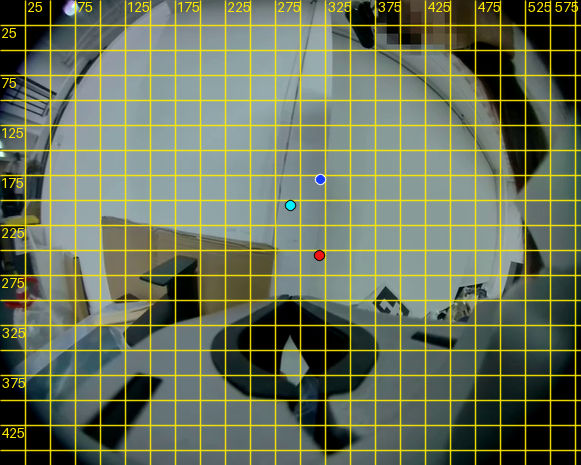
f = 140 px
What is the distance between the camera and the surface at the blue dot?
0.301 m
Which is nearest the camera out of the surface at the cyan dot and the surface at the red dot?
the surface at the cyan dot
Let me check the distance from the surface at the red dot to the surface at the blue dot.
0.322 m
